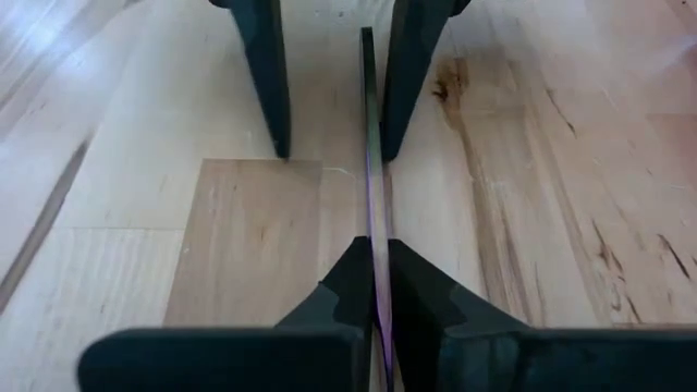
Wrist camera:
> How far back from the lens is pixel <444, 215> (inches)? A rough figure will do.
5 inches
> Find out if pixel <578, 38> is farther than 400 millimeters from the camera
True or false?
False
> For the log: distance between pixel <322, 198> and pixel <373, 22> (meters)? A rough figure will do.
0.10 meters
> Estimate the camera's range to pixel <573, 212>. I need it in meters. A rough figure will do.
0.12 meters
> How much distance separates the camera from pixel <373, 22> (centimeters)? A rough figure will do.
17 centimeters
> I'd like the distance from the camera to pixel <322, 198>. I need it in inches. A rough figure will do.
5 inches
